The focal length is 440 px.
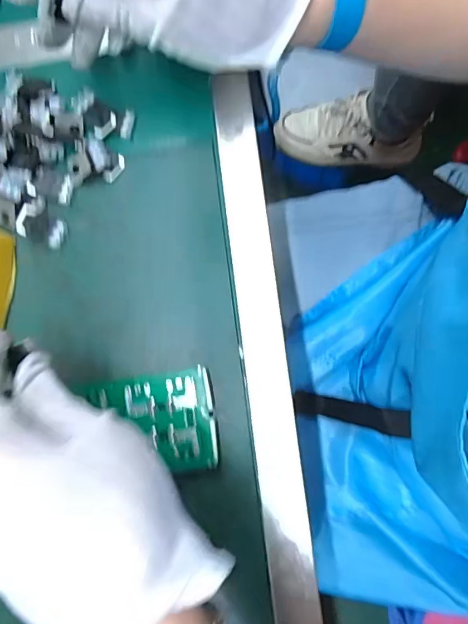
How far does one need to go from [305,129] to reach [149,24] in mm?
615

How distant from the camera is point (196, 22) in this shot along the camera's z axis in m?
0.23

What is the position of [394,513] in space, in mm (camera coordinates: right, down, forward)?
(144, 181, 393)

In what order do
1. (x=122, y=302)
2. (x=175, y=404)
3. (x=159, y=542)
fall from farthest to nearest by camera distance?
(x=122, y=302)
(x=175, y=404)
(x=159, y=542)

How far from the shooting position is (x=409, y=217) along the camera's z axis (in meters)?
0.43

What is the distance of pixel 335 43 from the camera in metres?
0.27

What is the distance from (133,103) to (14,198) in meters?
0.10

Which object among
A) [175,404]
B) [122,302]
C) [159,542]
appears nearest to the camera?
[159,542]

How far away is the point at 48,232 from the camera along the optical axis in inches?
10.98

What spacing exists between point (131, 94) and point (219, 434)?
0.23 m

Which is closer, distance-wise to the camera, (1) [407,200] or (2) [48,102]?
(2) [48,102]

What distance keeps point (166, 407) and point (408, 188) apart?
0.34 meters

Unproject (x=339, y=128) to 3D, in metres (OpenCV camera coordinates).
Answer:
(0.185, -0.323, 0.778)

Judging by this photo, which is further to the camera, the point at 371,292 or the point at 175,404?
the point at 371,292

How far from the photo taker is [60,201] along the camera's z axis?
0.28 meters

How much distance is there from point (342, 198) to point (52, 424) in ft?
1.26

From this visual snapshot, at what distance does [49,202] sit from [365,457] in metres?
0.35

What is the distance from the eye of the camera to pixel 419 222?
42.7 cm

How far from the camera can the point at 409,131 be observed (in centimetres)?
71.9

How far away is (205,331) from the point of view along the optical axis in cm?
27.1

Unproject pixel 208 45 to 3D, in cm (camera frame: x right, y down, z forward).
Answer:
(-1.4, -14.4, 24.0)

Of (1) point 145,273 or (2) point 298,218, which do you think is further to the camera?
(2) point 298,218

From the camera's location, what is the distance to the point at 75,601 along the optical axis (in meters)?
0.14
